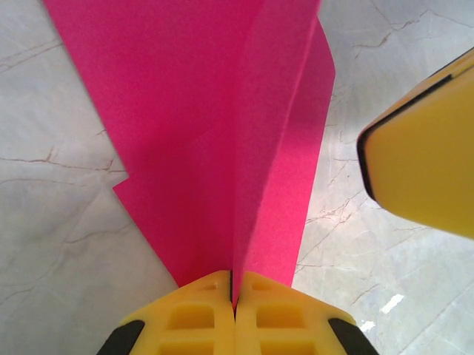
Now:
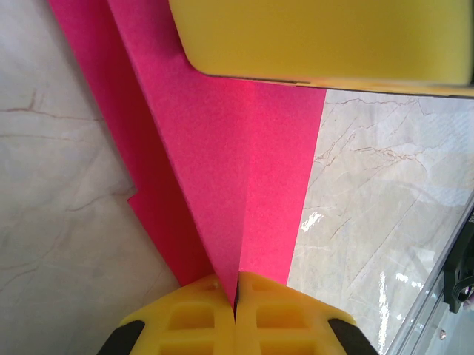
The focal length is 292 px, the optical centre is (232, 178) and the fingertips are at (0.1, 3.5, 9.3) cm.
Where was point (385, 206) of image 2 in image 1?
[431, 275]
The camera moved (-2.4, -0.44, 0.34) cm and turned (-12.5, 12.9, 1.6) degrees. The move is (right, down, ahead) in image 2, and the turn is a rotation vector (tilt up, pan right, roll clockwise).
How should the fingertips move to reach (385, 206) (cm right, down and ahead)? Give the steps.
Same point in image 1: (431, 275)
Lens distortion: small
With the camera's turn undone = (431, 275) rotated by (12.5, -12.9, -1.6) degrees = (342, 197)
Shift in x = 342 - 385 = -43 px
Pixels from centre = 342 - 232 = 110 px
Depth = (focal length * move right - pixels from centre * move ahead) / shift = (292 * (-2.4) - 110 * 0.34) / (-43) = (-700.8 - 37.4) / (-43) = -738.2 / (-43) = 17.2 cm
Right of the camera = (x - centre x) * depth / focal length = (385 - 232) * 17.2 / 292 = 9.0 cm
Down from the camera = (y - centre y) * depth / focal length = (206 - 178) * 17.2 / 292 = 1.6 cm
From the fingertips = (right, down, depth) - fingertips = (9.0, 1.6, 17.2) - (0.1, 3.5, 9.3) = (8.9, -1.9, 7.9) cm
Is that point where the fingertips would close? no
